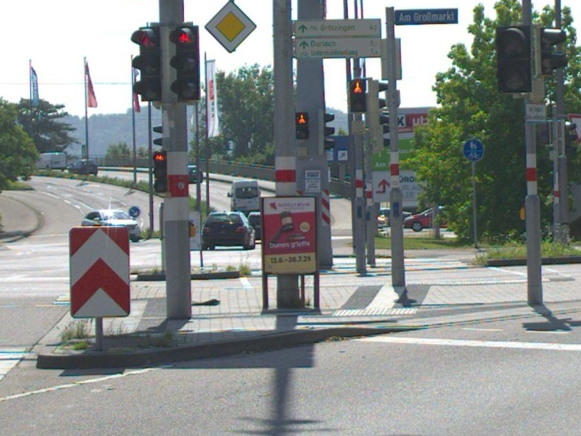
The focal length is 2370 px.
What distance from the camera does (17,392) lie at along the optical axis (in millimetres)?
17883

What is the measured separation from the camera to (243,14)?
2563 centimetres

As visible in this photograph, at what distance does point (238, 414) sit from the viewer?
16.1 metres

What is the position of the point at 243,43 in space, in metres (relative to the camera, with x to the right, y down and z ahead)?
(-0.51, -1.86, 25.63)

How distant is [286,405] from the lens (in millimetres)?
16593

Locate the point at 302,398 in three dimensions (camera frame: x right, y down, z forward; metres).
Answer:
(0.09, 1.30, 17.09)

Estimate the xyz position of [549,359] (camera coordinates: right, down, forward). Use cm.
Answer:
(222, 120, 2023)

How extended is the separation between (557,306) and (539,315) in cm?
113

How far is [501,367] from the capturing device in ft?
63.8

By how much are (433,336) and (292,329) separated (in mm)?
1591

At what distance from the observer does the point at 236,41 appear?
2561 centimetres

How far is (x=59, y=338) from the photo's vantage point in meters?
23.7

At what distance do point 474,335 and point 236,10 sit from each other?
5.13 metres

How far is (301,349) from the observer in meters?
21.6

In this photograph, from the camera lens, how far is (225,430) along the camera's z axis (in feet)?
49.7

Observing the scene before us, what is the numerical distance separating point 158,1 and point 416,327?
15.8ft
